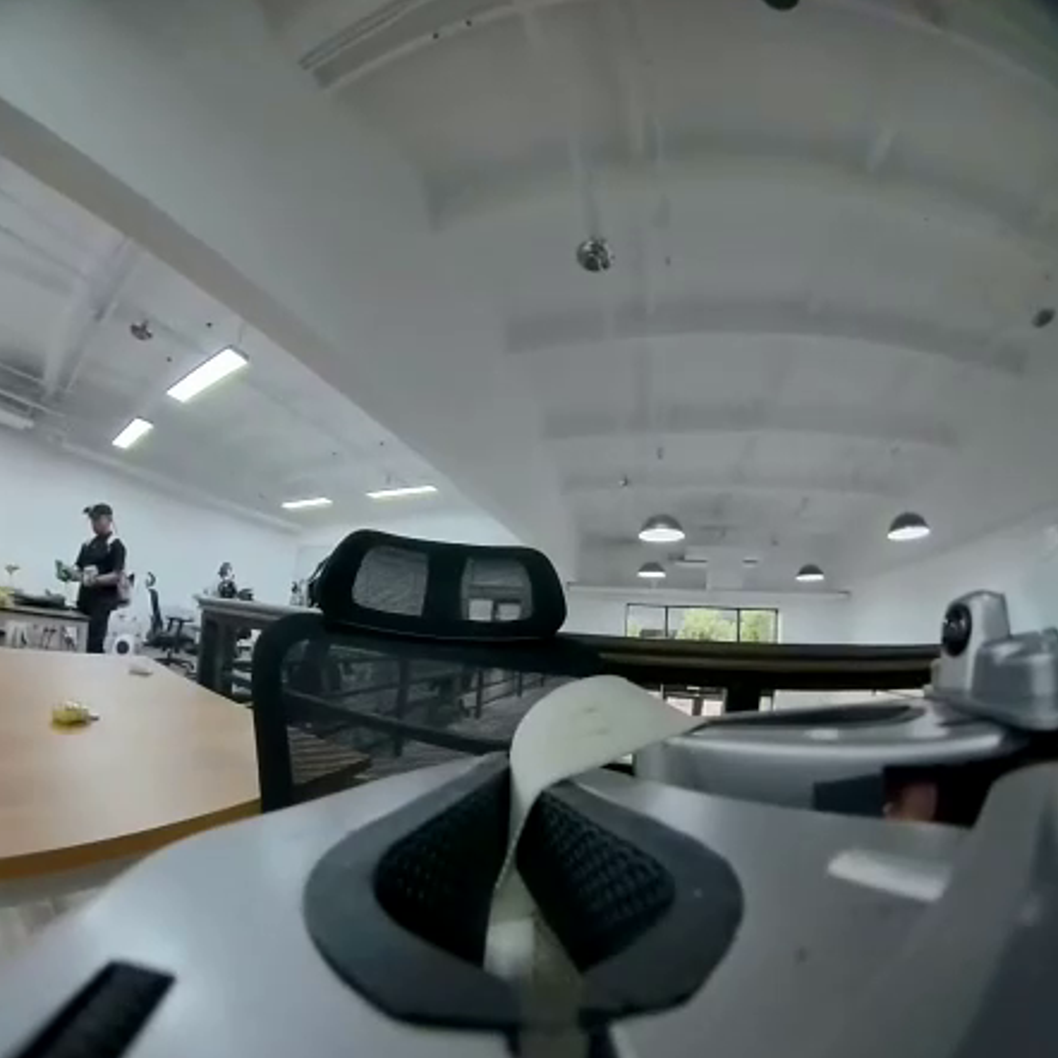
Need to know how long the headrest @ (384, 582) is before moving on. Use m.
0.351 m.
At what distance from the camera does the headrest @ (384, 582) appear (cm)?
52.8 cm.
